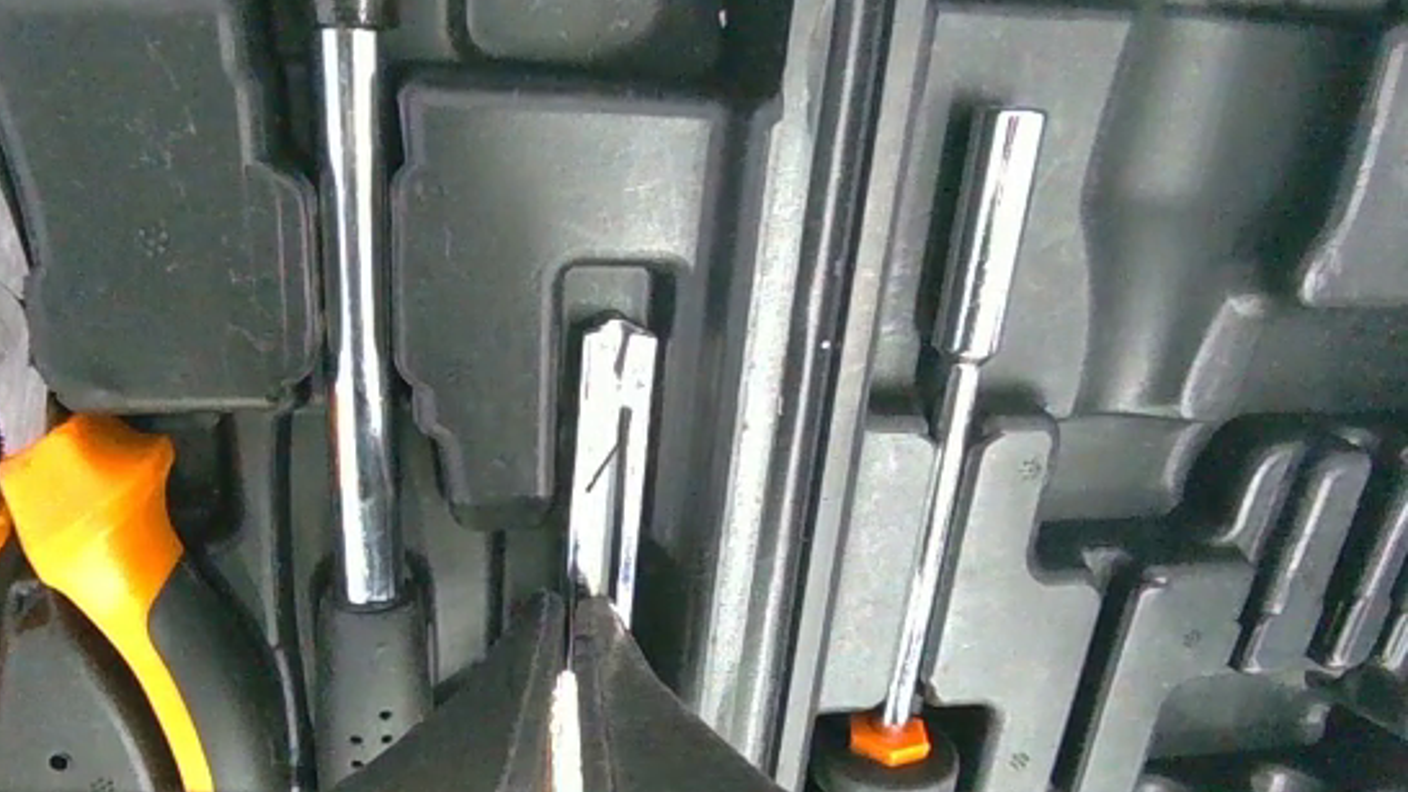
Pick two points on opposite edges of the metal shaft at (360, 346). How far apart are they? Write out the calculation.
Physical size: about 7.5 cm
Edges: (346, 28), (372, 605)
Size in the image = sqrt((372 - 346)^2 + (605 - 28)^2) = 578 px
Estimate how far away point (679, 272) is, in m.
0.129
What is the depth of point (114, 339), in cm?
11.7
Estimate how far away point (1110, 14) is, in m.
0.135
